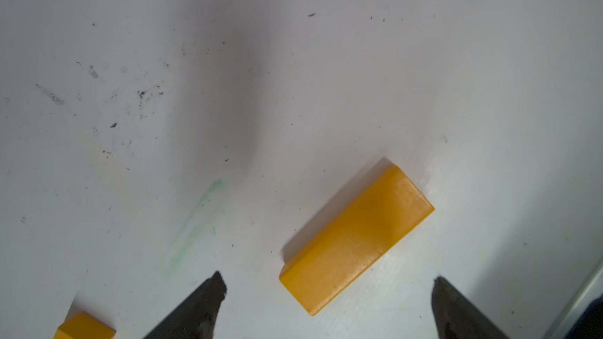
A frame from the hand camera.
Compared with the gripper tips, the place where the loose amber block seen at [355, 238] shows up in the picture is higher.
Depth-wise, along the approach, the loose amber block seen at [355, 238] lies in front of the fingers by 4 centimetres.
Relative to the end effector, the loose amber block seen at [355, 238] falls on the right.
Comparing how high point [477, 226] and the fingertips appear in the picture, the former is higher.
